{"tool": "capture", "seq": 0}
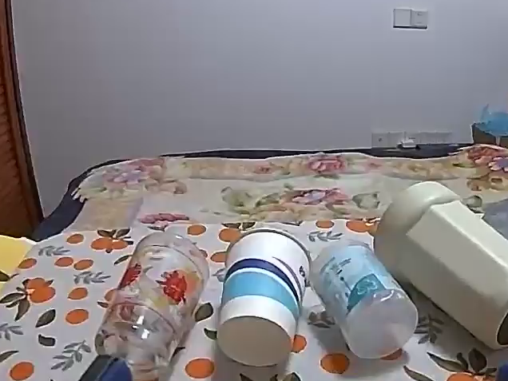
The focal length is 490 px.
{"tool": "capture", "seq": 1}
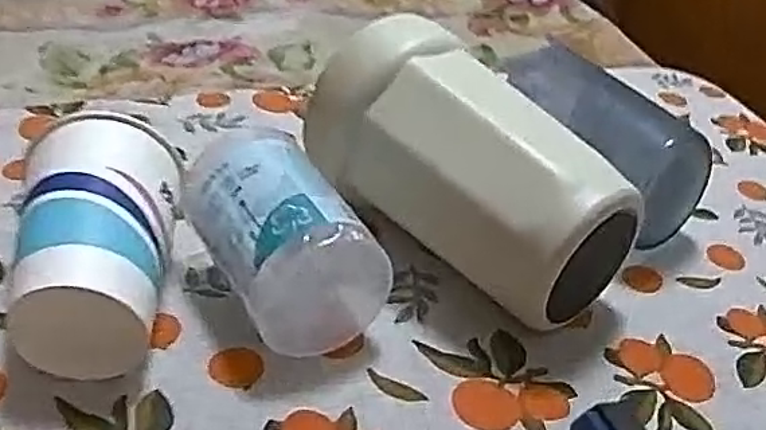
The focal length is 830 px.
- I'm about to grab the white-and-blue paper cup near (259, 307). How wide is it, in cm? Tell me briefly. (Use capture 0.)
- Just about 5.6 centimetres.
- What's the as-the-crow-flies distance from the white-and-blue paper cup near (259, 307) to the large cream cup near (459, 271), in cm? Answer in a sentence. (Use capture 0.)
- It's about 14.5 centimetres.
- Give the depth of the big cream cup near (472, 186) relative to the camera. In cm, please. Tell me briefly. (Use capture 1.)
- Looks like 30.4 centimetres.
